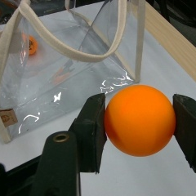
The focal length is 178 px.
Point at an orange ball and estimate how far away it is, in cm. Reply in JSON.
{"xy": [140, 120], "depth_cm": 8.0}
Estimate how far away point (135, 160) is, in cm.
27.2
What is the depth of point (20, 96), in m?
0.31
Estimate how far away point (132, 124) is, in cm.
8.0
